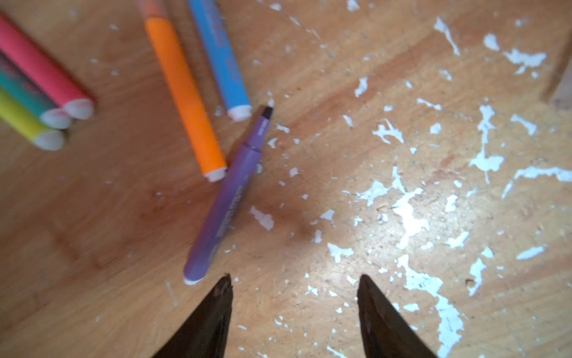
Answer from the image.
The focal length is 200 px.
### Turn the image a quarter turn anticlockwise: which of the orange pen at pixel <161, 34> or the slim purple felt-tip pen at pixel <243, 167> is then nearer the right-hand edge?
the slim purple felt-tip pen

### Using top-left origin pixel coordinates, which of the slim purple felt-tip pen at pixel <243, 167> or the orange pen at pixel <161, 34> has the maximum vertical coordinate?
the slim purple felt-tip pen

